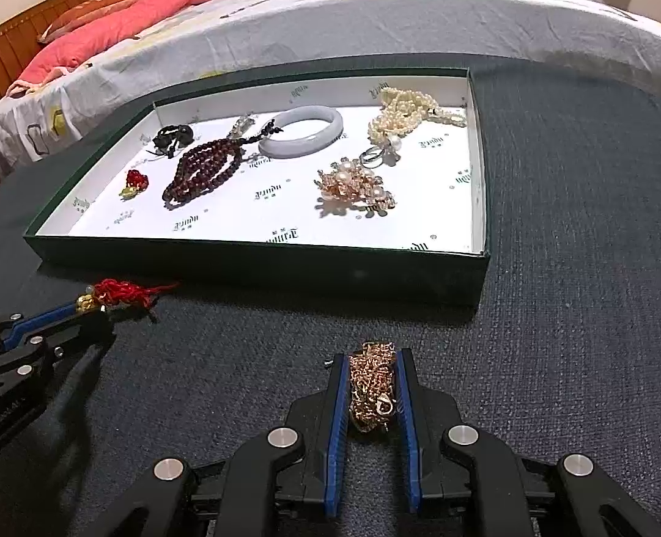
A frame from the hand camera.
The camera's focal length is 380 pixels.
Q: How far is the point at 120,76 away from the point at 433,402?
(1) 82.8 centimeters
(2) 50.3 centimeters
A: (1)
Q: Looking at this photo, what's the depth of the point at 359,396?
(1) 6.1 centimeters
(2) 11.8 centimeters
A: (2)
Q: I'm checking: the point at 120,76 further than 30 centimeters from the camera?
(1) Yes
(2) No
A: (1)
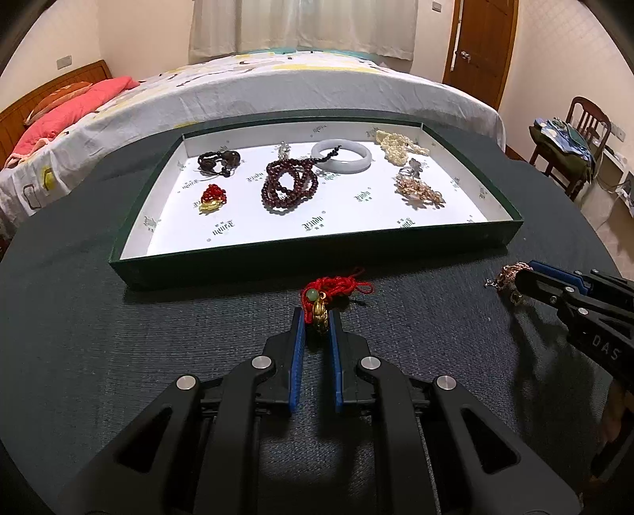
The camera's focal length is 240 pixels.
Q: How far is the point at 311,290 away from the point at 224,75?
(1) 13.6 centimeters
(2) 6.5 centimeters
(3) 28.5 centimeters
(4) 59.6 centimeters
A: (4)
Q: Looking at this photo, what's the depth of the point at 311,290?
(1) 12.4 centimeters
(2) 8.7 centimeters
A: (1)
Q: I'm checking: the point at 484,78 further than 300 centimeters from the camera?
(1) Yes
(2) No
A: (2)
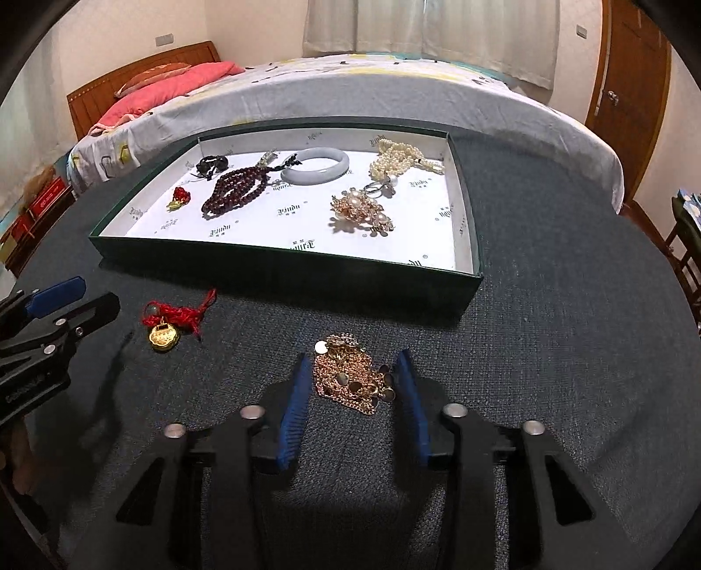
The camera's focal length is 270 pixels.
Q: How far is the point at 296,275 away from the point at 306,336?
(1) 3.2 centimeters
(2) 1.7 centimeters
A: (1)
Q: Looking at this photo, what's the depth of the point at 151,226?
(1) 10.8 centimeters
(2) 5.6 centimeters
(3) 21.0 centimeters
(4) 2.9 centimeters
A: (3)
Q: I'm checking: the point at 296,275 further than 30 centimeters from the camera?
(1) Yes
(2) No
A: (2)
